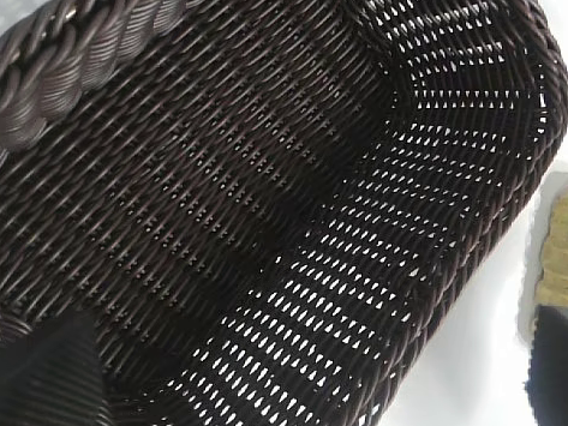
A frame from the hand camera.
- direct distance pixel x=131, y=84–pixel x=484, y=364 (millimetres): 324
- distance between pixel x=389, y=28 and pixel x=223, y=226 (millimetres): 156
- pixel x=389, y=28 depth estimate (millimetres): 373
